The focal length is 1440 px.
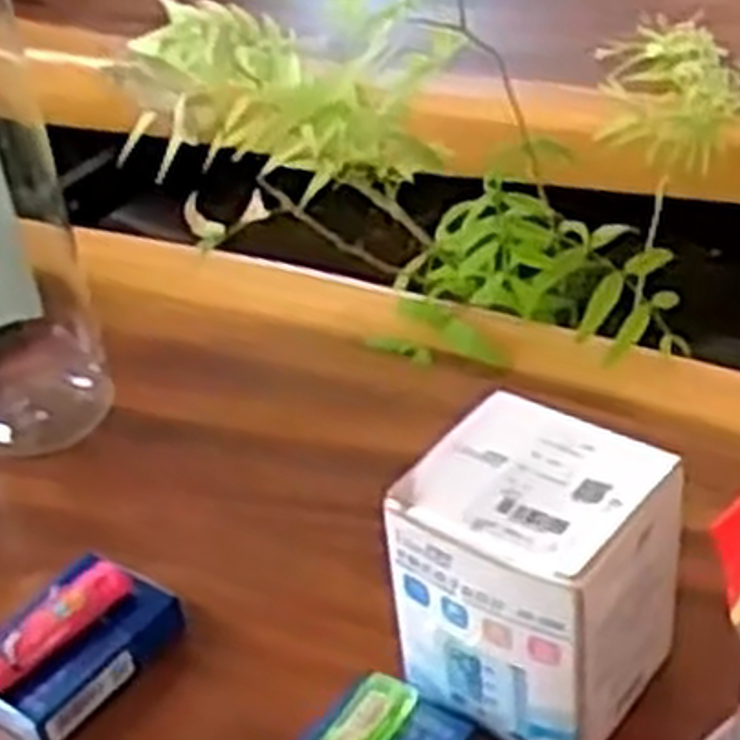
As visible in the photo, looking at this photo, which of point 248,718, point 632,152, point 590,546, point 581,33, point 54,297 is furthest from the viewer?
point 581,33

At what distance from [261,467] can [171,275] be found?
0.387 ft

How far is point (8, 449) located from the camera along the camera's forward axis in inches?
31.66

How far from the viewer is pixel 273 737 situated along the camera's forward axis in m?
0.611

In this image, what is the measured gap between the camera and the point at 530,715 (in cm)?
56.2

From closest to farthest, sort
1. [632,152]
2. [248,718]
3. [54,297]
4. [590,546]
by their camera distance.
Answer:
[590,546], [248,718], [54,297], [632,152]

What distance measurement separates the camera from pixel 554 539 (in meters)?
0.525

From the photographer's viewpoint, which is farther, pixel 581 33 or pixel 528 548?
pixel 581 33

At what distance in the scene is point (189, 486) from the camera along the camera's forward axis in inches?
30.94

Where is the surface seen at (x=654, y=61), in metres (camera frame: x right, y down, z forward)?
(0.183, -0.198, 0.943)

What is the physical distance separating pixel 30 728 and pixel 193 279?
289 millimetres

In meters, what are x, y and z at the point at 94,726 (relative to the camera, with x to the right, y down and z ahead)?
(-0.120, 0.155, 0.622)

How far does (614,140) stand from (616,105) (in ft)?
0.071

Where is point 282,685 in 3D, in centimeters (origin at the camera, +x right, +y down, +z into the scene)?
(-3.8, 13.8, 62.4)

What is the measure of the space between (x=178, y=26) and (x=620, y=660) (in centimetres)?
44.7

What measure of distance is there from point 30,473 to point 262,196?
20.1 centimetres

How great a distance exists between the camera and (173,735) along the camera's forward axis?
1.996 ft

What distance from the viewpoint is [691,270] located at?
1036mm

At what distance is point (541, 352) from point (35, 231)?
0.903 ft

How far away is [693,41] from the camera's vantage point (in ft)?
3.058

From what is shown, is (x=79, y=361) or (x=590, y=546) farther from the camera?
(x=79, y=361)

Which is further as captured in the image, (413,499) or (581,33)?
(581,33)

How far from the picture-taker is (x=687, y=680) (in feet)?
1.992
